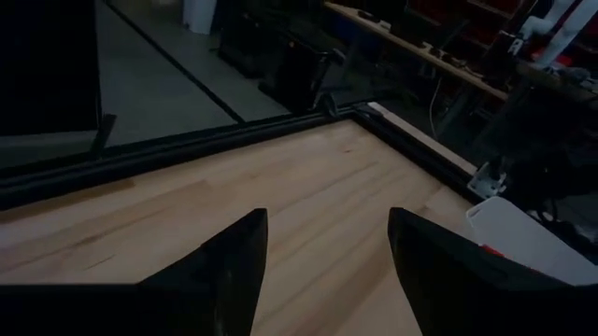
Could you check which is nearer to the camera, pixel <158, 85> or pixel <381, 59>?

Pixel <158, 85>.

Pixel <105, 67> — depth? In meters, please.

About 2.13m.

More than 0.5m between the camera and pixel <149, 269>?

No.

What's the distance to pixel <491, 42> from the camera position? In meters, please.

About 3.15m.

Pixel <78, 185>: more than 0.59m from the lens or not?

No.

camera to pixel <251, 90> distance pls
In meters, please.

About 2.62m.

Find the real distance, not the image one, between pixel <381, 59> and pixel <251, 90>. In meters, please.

About 1.93m.

